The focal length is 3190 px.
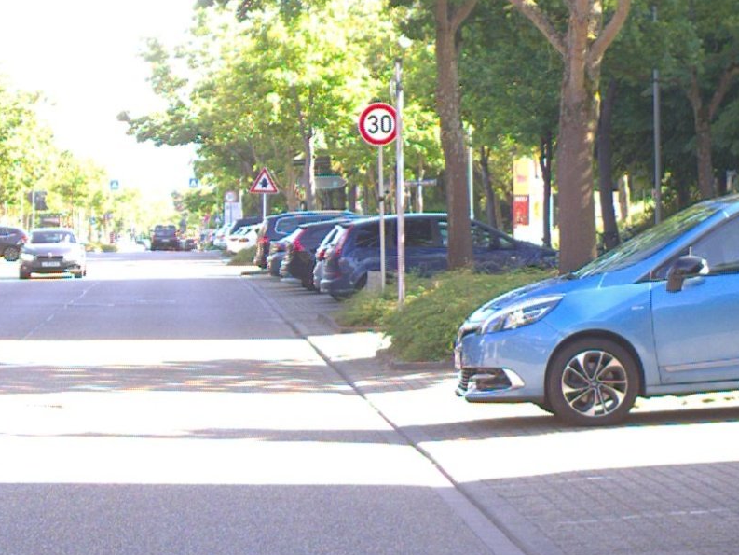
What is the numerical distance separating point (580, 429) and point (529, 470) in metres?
3.22

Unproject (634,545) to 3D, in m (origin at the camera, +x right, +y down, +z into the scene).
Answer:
(1.26, 1.27, 15.37)

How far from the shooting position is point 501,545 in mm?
15867

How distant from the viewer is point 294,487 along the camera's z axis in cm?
1893

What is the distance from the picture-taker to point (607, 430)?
903 inches

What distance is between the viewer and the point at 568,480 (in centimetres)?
1909

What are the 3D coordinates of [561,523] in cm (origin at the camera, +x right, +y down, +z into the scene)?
(100, 127, 1667)

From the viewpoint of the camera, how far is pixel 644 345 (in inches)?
912

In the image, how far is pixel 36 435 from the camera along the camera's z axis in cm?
2315

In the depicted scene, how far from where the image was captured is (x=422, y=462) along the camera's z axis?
69.3ft

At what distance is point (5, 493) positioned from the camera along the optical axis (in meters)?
18.1

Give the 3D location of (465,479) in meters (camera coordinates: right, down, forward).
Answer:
(0.60, 1.25, 19.97)

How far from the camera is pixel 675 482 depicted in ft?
60.7
